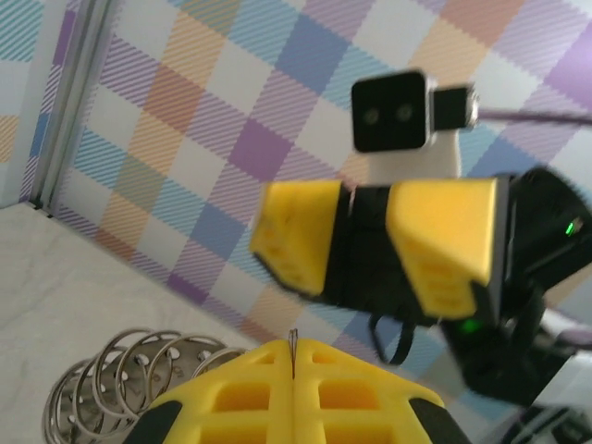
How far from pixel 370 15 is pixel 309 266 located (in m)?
0.499

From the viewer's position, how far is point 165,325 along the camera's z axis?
59.9 cm

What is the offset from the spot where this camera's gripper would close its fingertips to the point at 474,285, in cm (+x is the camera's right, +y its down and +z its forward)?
(5.7, -1.6, 2.1)

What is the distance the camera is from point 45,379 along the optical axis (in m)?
0.438

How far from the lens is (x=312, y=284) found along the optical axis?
0.166 metres

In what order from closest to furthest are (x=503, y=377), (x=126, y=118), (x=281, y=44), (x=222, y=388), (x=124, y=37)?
(x=222, y=388) → (x=503, y=377) → (x=281, y=44) → (x=124, y=37) → (x=126, y=118)

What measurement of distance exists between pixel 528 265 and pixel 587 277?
512mm

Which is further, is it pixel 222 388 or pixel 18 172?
pixel 18 172

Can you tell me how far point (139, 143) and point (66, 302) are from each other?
298 mm

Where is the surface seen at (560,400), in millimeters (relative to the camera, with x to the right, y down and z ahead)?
(194, 128, 258)

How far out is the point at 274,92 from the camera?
59.0cm

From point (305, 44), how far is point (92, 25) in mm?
346

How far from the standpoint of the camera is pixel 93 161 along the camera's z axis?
2.273ft

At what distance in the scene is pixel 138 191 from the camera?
69.6cm

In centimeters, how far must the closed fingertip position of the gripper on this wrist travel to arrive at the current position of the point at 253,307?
65.6

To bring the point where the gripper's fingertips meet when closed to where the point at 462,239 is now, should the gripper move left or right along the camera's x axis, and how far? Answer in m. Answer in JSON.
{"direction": "right", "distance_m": 0.051}

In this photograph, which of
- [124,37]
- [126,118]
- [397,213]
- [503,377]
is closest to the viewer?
[397,213]

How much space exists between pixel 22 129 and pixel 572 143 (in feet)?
2.855

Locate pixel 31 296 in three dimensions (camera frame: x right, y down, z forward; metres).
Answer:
(-0.373, 0.106, 0.518)

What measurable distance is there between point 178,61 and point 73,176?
0.318 metres

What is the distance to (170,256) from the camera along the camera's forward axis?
2.393 ft

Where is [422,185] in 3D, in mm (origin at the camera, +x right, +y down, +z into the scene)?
(40, -11, 110)

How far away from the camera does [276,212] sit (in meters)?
0.139

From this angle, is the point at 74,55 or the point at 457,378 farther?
the point at 457,378

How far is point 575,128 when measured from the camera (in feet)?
1.730

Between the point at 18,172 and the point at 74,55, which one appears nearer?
the point at 74,55

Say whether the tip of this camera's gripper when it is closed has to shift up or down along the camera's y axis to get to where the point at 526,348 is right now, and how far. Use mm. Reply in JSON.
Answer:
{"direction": "down", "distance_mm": 47}
